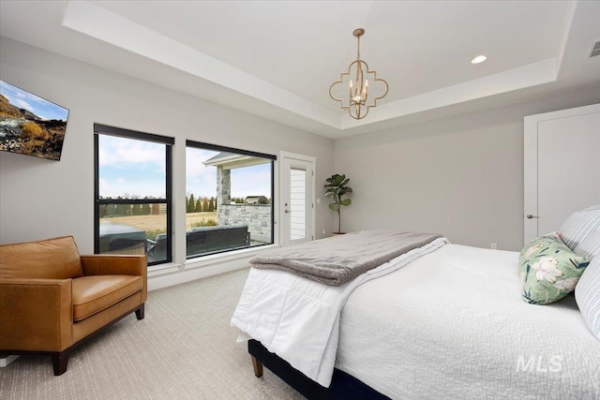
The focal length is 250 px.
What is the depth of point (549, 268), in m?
1.021
